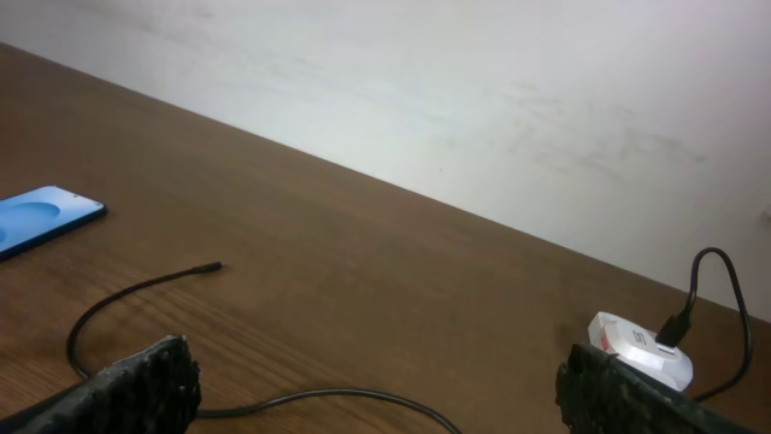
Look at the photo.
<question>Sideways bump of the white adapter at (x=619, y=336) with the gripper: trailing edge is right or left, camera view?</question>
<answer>Left.</answer>
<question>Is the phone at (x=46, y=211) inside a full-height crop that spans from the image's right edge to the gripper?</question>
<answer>No.</answer>
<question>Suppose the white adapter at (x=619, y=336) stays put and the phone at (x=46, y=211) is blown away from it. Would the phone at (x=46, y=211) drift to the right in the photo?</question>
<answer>No.</answer>
